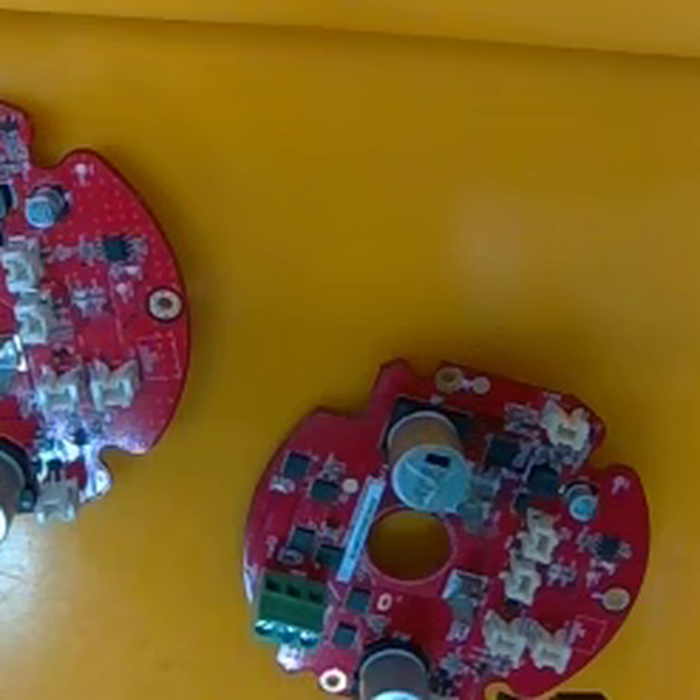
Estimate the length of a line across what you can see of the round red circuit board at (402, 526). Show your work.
True size ≈ 9.1 cm
Endpoints: (264, 477), (630, 608)
Size in the image = sqrt((630 - 264)^2 + (608 - 477)^2) = 389 px
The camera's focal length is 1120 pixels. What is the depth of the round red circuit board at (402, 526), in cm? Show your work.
Distance from the camera = focal length * true size / size in the image = 1120 * 9.1 / 389 = 26.2 cm
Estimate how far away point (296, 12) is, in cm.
15.0
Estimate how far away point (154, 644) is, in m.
0.267
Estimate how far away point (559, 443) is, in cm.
24.1
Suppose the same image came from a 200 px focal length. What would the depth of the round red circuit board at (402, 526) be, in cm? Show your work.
Distance from the camera = focal length * true size / size in the image = 200 * 9.1 / 389 = 4.7 cm
